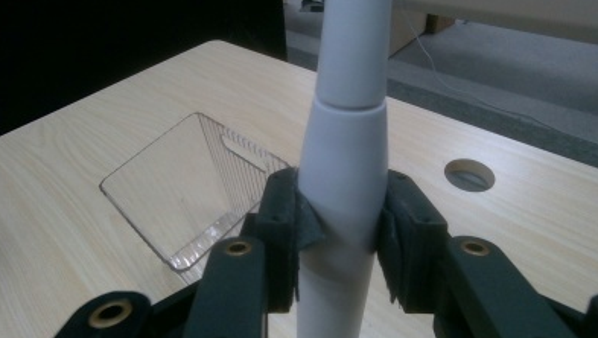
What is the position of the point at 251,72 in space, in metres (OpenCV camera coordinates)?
(-0.078, -0.160, 0.550)

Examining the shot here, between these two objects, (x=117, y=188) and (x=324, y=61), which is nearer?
(x=324, y=61)

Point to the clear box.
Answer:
[187, 188]

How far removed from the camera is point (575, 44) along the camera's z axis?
1.719 metres

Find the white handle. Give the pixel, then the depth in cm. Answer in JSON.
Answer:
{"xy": [343, 172], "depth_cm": 8.2}

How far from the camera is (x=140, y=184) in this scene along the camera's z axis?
0.253 m

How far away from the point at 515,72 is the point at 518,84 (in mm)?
116

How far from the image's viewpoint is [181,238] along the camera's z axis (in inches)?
11.95

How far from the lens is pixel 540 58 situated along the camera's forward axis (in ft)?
5.427

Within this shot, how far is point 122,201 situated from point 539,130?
4.960 ft

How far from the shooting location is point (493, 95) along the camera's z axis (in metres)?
1.470

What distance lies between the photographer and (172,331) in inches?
2.54

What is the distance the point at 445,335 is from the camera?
0.228ft

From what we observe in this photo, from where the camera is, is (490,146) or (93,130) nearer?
(490,146)

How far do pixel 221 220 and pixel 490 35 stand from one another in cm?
211.3

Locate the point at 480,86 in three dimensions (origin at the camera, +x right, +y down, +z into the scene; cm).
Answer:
(84.9, -38.9, 152.9)

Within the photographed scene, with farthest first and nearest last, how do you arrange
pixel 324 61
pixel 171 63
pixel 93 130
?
1. pixel 171 63
2. pixel 93 130
3. pixel 324 61

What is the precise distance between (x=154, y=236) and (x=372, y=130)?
0.828 ft

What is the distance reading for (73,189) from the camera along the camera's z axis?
15.08 inches
